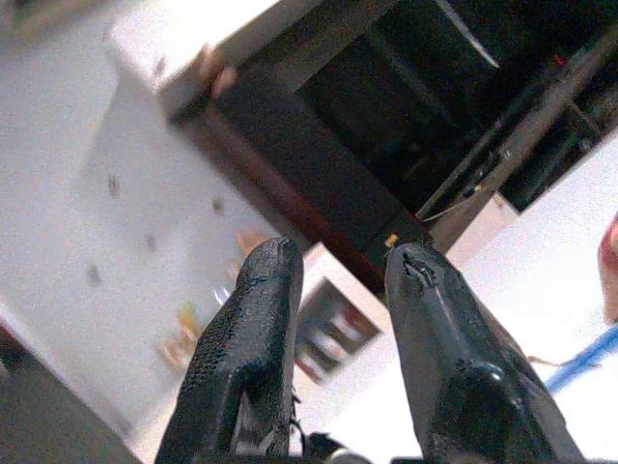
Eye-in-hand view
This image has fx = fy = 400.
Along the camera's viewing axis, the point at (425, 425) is 6.9 cm out.
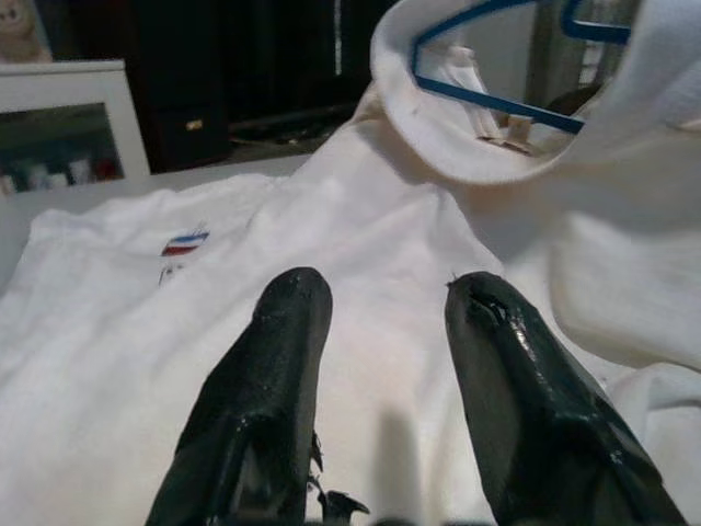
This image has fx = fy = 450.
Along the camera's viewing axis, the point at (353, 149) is 30.0 cm out.
